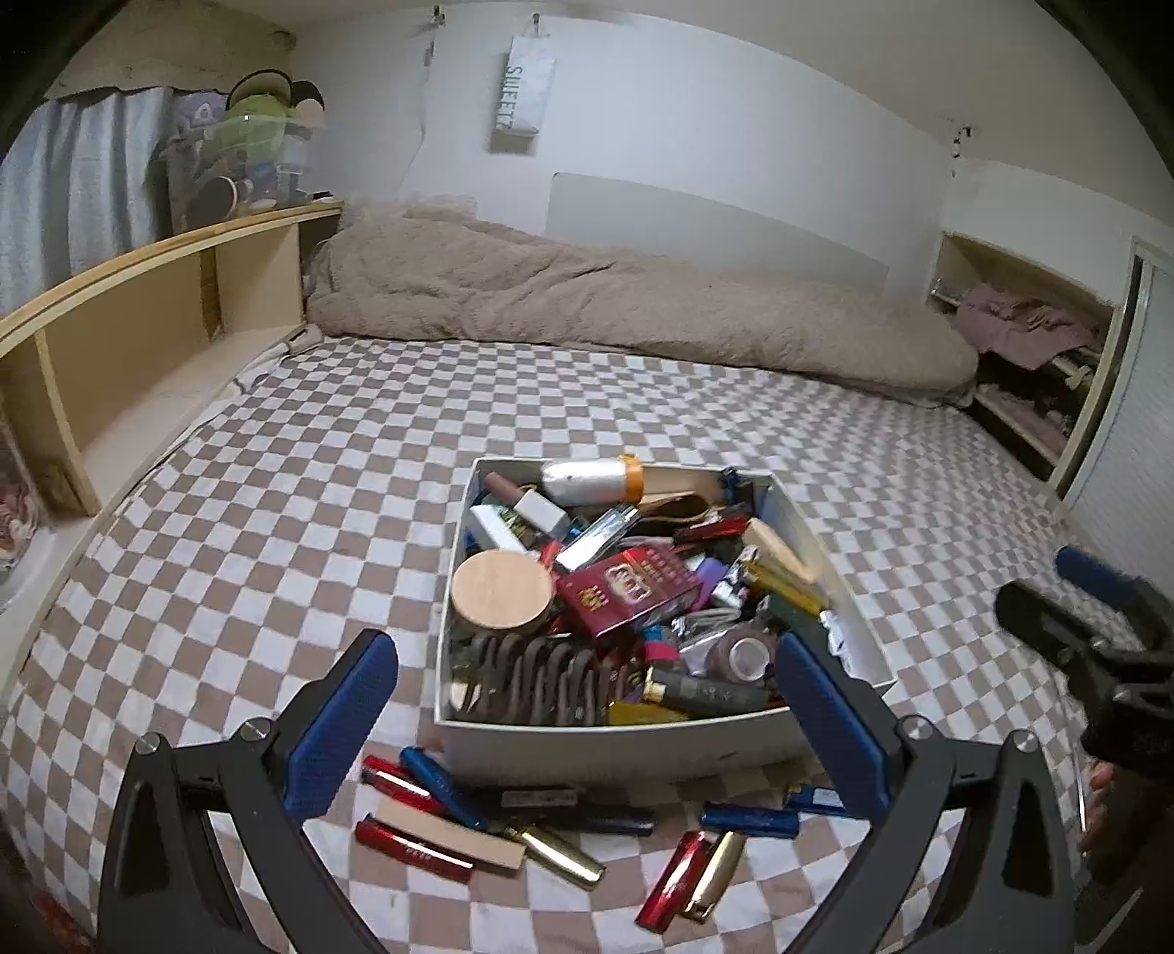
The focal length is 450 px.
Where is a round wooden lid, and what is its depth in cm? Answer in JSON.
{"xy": [499, 588], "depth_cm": 28.3}
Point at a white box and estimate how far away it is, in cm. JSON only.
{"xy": [679, 750], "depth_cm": 23.8}
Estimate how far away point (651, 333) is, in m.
0.954
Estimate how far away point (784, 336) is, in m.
0.948
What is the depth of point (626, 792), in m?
0.273
